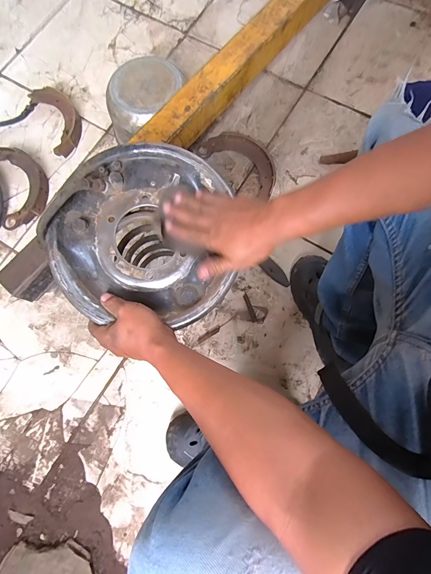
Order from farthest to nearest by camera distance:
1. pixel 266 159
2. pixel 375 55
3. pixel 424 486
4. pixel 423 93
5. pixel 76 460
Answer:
pixel 375 55 → pixel 266 159 → pixel 76 460 → pixel 423 93 → pixel 424 486

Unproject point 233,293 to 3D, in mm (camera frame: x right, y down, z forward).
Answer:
(42, 16, 727)

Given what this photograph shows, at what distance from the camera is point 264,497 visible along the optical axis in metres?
0.24

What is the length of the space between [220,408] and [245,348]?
411 mm

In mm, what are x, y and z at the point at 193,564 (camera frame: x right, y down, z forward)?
(-15, 196, 217)

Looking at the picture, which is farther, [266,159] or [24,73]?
[24,73]

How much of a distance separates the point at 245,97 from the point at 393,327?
758mm

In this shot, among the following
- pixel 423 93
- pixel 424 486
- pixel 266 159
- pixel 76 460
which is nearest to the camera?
pixel 424 486

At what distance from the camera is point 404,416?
0.32m

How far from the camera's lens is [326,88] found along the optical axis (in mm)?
855

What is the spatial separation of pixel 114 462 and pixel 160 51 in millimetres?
1107

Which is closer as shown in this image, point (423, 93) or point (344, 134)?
point (423, 93)

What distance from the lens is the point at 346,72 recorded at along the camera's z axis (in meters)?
0.87

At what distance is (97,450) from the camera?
661mm

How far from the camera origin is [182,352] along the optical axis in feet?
1.18

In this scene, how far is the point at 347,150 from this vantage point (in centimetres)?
81.3

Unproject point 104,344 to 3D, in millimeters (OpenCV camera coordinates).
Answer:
(-145, 75, 402)

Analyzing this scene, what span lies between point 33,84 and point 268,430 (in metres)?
1.09

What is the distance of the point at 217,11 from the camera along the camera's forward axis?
3.020ft

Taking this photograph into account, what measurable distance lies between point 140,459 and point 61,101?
0.92 m

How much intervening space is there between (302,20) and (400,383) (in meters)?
0.85

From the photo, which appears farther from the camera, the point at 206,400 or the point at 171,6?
the point at 171,6

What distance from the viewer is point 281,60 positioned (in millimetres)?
880
